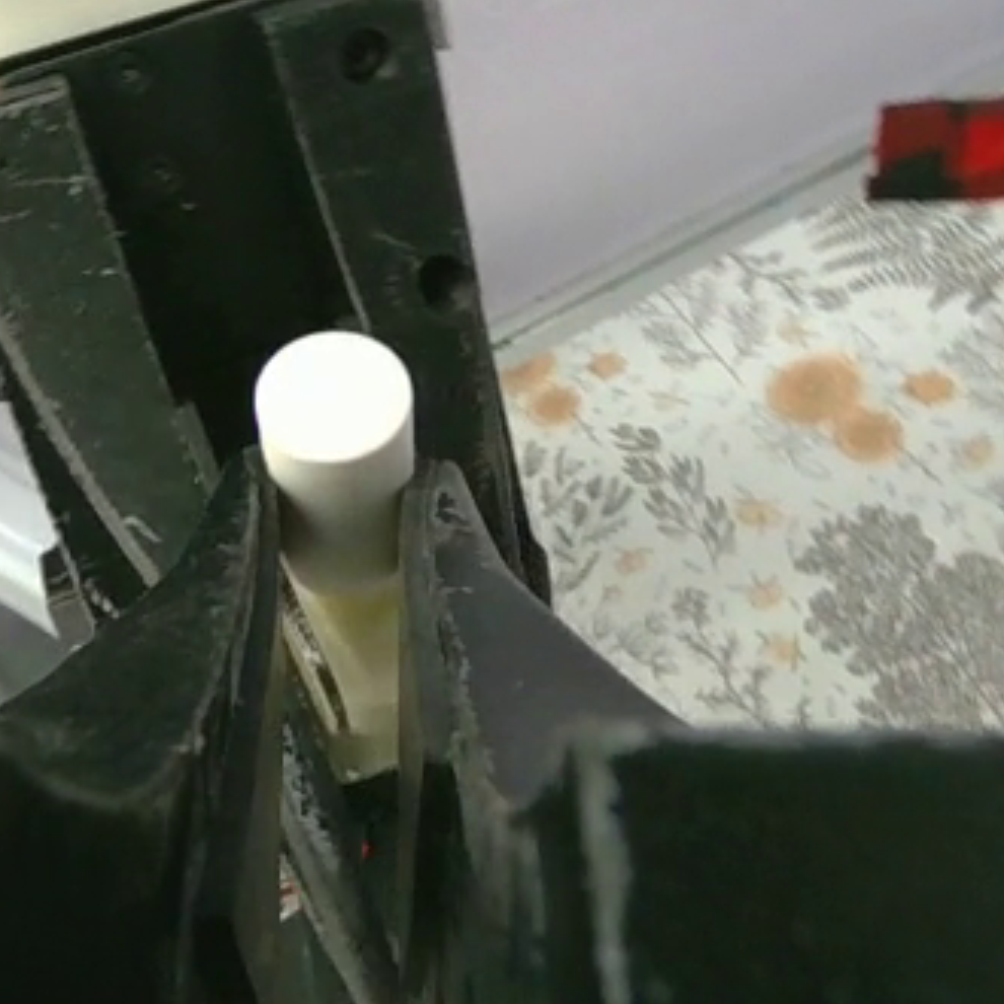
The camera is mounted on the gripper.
### Would the white cap at pixel (333,381) be narrow enough to fit between fingers spread 1 inch apart? Yes or no?
Yes.

### Holding the camera still, in which sideways direction must the white cap at pixel (333,381) be moved to be centred in the image?
Right.

